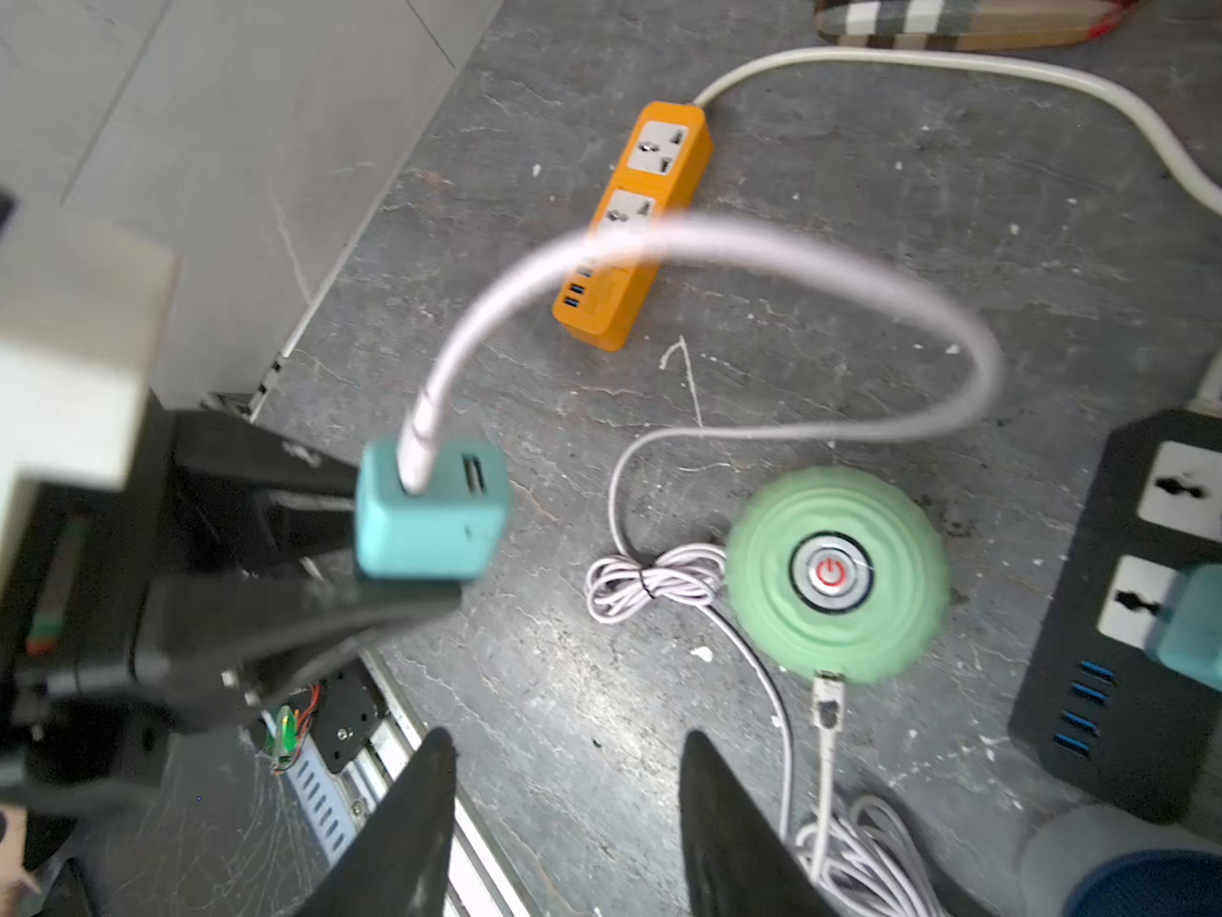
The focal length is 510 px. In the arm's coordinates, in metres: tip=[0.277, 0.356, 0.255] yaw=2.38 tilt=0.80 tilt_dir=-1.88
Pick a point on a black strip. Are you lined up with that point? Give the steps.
Black strip: pixel (1123, 673)
Spot straight below the gripper: (740, 642)
Offset right in the image ≈ 0.159 m
Offset up in the image ≈ -0.003 m
Image right, in the arm's axes = (cos(yaw), sin(yaw)) = (cos(2.38), sin(2.38)) = (-0.724, 0.690)
Image up, in the arm's axes = (-sin(yaw), cos(yaw)) = (-0.690, -0.724)
Move = offset right × image right + offset up × image up = 0.159 × (-0.724, 0.690) + (-0.003) × (-0.690, -0.724) = (-0.113, 0.112) m
New position = tip + move = (0.277, 0.356) + (-0.113, 0.112) = (0.164, 0.468) m
Length of the move = √((-0.113)² + 0.112²) = 0.159 m
Lined up (within 0.02 m)? 0.159 ≥ 0.02, so no
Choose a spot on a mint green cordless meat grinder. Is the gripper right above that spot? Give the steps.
Mint green cordless meat grinder: pixel (838, 575)
Spot straight below the gripper: (740, 642)
Offset right in the image ≈ 0.052 m
Offset up in the image ≈ 0.033 m
Image right, in the arm's axes = (cos(yaw), sin(yaw)) = (cos(2.38), sin(2.38)) = (-0.724, 0.690)
Image up, in the arm's axes = (-sin(yaw), cos(yaw)) = (-0.690, -0.724)
Move = offset right × image right + offset up × image up = 0.052 × (-0.724, 0.690) + 0.033 × (-0.690, -0.724) = (-0.060, 0.012) m
New position = tip + move = (0.277, 0.356) + (-0.060, 0.012) = (0.217, 0.368) m
Length of the move = √((-0.060)² + 0.012²) = 0.061 m
Lined up (within 0.02 m)? 0.061 ≥ 0.02, so no
